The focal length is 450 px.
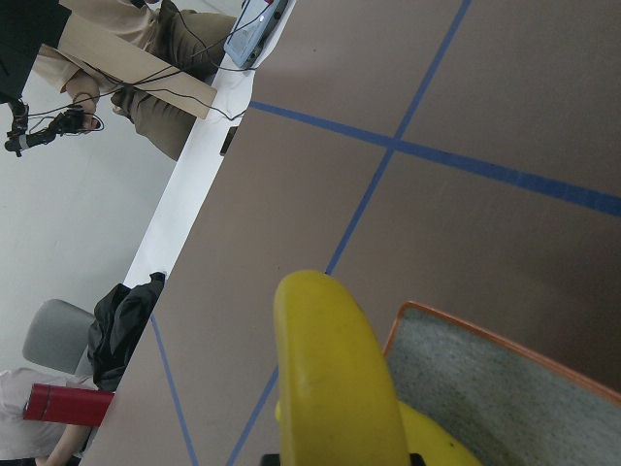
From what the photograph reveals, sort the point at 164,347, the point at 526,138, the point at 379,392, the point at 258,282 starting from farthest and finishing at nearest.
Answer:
1. the point at 164,347
2. the point at 258,282
3. the point at 526,138
4. the point at 379,392

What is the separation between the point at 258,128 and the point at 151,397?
1.413 ft

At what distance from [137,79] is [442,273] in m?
1.140

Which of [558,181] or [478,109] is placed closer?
[558,181]

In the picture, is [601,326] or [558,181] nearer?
[601,326]

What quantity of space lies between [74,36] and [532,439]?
128.3cm

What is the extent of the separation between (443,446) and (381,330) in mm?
151

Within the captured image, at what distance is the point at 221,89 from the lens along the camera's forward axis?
4.142ft

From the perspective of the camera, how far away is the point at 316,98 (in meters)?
0.553

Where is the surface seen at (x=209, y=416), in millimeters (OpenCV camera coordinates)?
(-117, 210, 518)

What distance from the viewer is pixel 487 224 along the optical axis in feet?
0.989

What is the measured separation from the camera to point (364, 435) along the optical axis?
12.8 cm

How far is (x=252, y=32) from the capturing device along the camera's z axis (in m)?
1.099

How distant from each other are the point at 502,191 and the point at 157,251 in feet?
3.628

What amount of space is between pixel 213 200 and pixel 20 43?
2.457 feet

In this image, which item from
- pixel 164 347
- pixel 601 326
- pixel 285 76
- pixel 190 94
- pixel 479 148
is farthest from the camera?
pixel 190 94

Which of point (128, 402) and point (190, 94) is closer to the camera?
point (128, 402)

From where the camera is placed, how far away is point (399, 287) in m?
0.347

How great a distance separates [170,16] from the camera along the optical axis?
157.5 centimetres

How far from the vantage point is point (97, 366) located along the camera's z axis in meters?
1.065

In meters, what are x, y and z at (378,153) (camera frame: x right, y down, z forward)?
(0.064, -0.075, 0.420)

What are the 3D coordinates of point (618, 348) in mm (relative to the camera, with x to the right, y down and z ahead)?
(151, 55, 219)

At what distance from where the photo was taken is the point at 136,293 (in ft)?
3.476
